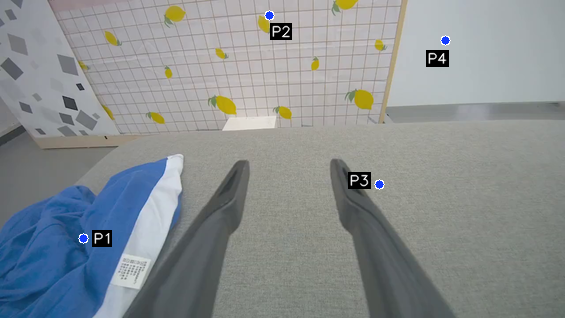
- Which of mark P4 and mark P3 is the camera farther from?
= mark P4
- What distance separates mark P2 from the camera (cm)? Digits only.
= 73.9
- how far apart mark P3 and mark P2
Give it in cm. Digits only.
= 70.4
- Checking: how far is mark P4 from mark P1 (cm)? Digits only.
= 129.1
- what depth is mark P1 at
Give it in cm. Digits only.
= 20.8
